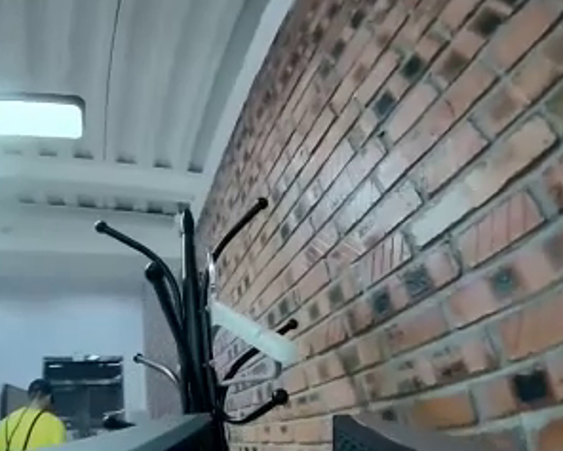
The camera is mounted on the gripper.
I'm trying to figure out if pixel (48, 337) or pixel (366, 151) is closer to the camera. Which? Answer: Pixel (366, 151).
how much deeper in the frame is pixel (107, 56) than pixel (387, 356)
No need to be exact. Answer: 796 mm.
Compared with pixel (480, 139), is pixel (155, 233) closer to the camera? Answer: No.
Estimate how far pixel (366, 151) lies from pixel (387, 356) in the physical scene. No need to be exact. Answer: 361 mm.
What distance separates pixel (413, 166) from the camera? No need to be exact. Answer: 425 mm.
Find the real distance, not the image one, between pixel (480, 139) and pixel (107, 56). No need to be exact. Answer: 1576 mm.
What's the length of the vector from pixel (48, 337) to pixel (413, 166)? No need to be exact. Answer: 3730 mm.
